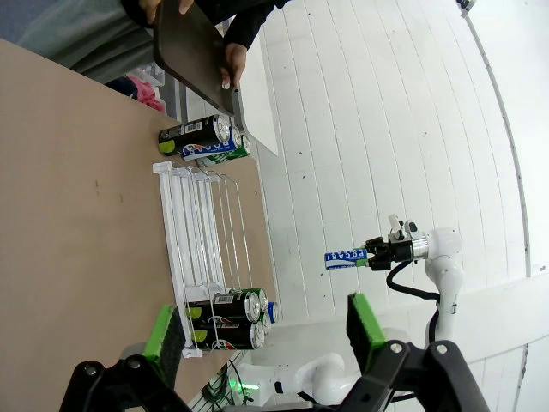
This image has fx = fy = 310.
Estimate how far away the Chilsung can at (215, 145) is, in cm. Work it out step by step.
True size ≈ 13.4 cm
Opposite edges: (184, 159), (239, 135)
Apparent size = √((239 - 184)² + (159 - 135)²) = 60 px
Depth = focal length × true size / apparent size = 310 × 13.4 / 60 = 69.2 cm
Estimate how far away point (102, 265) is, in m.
0.394
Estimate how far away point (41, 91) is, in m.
0.303
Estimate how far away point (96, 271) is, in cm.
38.0
